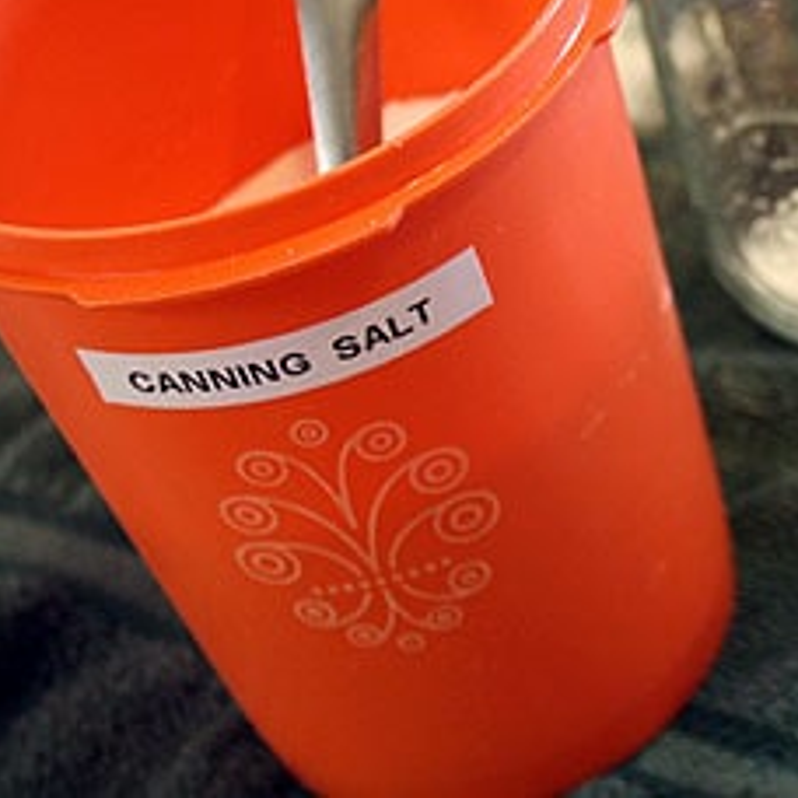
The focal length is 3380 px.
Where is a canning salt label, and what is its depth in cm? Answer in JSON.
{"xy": [299, 348], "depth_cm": 57.6}
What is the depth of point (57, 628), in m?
0.73
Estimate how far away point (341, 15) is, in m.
0.63
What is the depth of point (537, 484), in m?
0.62
